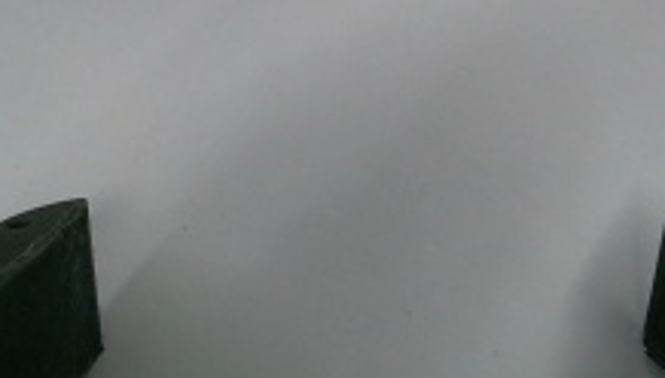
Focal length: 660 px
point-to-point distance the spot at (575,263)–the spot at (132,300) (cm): 7
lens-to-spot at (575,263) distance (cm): 11
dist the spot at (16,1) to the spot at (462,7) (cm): 8
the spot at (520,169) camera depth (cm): 11
